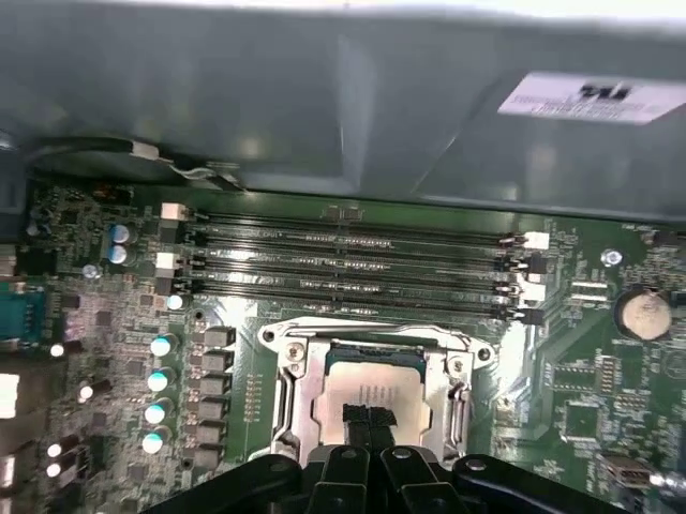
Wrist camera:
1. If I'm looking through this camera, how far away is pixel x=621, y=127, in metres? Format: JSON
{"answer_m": 0.088}
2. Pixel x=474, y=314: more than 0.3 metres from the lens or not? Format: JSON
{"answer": false}
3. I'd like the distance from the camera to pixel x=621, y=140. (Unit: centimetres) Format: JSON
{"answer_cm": 9.5}
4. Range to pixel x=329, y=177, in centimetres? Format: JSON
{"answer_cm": 16.8}
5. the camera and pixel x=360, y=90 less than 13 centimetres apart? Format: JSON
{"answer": true}
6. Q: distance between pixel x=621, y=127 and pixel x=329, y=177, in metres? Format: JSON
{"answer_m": 0.102}
